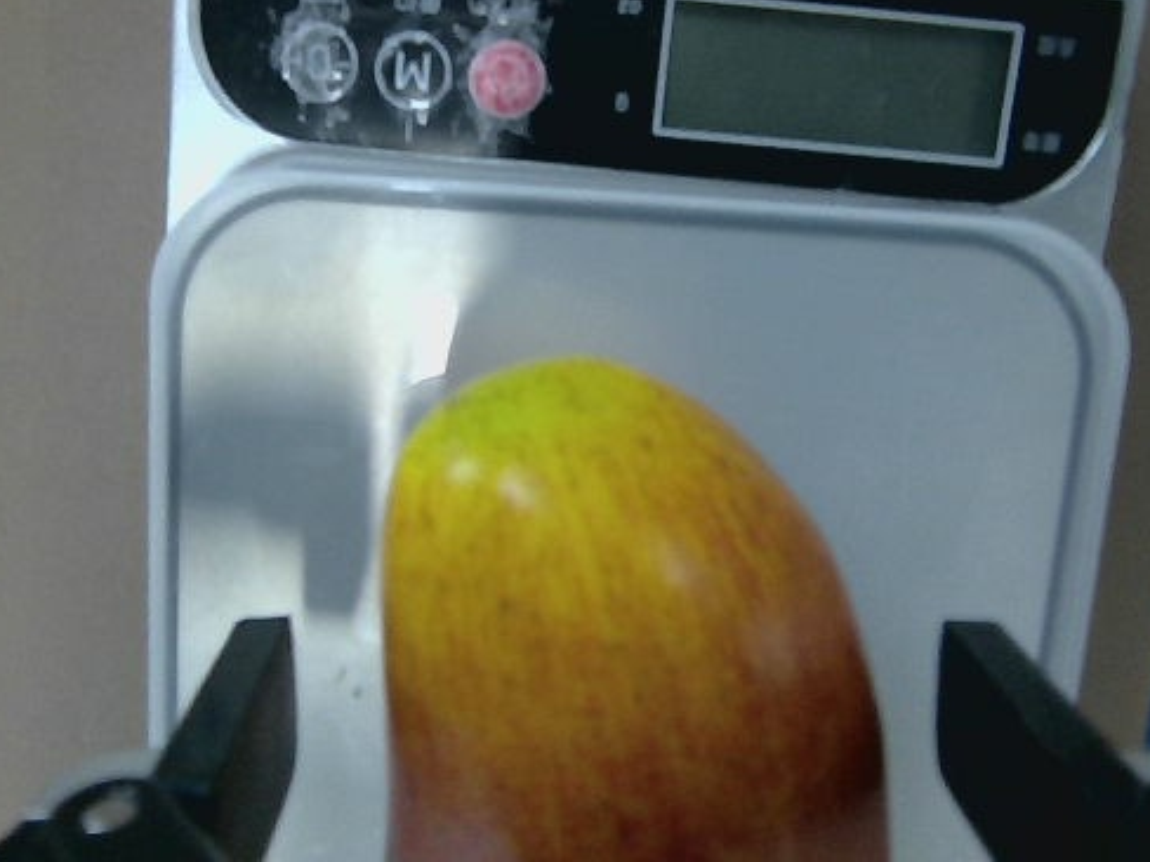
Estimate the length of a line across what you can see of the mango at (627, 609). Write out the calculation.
Real span ≈ 5.3 cm
Edge pixels: (385, 609), (849, 609)
Apparent span = 849 - 385 = 464 px
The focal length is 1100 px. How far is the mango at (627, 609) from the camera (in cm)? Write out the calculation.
Distance from the camera = focal length × real span / apparent span = 1100 × 5.3 / 464 = 12.6 cm
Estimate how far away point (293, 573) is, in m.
0.171
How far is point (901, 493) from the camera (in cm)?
16.9
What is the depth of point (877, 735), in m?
0.126
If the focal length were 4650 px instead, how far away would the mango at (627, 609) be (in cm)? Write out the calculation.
Distance from the camera = focal length × real span / apparent span = 4650 × 5.3 / 464 = 53.1 cm
